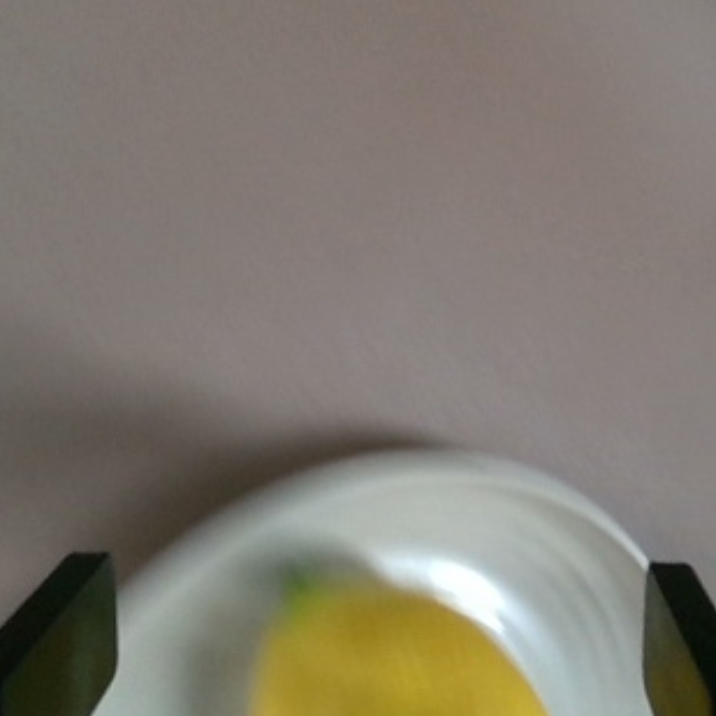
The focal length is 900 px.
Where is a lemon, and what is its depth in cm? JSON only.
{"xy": [388, 705], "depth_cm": 19.3}
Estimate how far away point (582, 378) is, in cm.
27.8
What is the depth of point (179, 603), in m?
0.213
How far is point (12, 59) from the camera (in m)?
0.209
